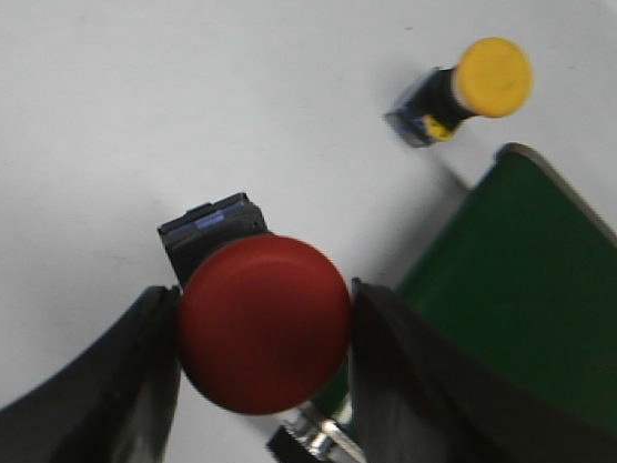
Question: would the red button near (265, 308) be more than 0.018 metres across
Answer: yes

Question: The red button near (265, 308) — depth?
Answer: 0.111 metres

